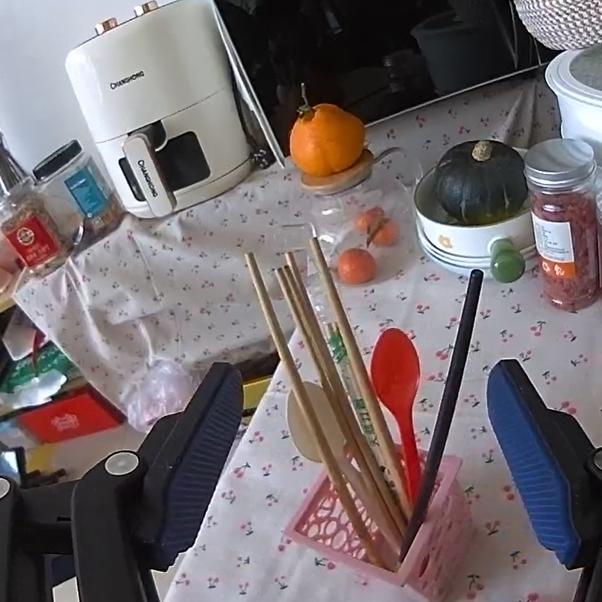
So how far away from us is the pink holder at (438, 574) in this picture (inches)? approximately 9.0 in
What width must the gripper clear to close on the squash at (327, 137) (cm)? approximately 7.4 cm
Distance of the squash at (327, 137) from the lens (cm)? approximately 45.3 cm
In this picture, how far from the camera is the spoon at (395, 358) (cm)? approximately 23.5 cm
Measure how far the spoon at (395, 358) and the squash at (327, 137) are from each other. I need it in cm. approximately 27.9 cm
